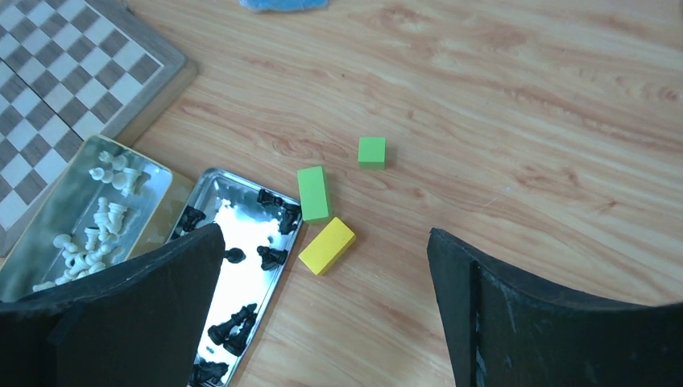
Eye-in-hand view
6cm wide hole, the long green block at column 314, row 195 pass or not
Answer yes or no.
Yes.
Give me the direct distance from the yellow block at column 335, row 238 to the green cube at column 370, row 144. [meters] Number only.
0.094
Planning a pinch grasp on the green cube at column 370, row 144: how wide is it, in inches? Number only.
1.0
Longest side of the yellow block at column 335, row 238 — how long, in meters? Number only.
0.049
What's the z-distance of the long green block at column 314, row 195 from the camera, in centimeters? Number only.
32.3
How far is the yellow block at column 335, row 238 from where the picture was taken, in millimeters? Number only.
309
